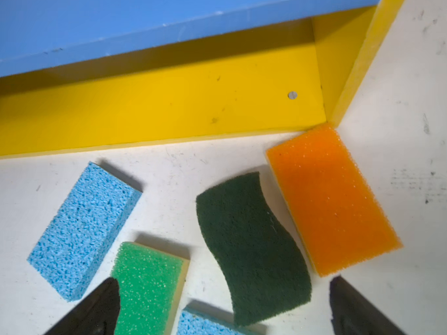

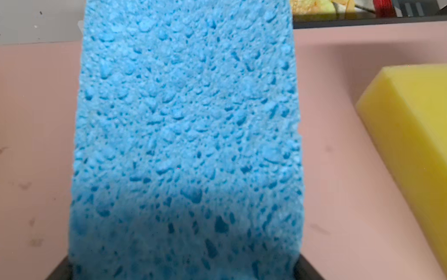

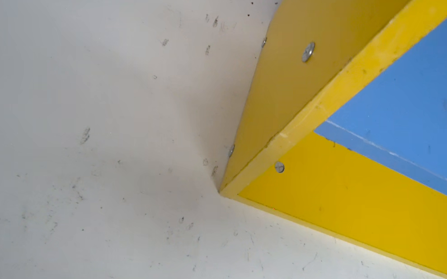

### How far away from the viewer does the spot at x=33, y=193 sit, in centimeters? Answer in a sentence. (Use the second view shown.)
From where the picture was taken, the spot at x=33, y=193 is about 12.9 centimetres away.

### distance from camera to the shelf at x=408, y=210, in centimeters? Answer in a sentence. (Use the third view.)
By my estimate, the shelf at x=408, y=210 is 28.9 centimetres from the camera.

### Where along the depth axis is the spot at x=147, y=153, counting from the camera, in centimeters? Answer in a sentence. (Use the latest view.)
From where the picture was taken, the spot at x=147, y=153 is about 25.6 centimetres away.

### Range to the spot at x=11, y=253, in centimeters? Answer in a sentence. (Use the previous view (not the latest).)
From the lens, the spot at x=11, y=253 is about 11.7 centimetres away.

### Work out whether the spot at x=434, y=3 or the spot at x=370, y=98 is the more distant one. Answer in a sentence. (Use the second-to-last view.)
Between the spot at x=434, y=3 and the spot at x=370, y=98, the one lying at greater depth is the spot at x=434, y=3.

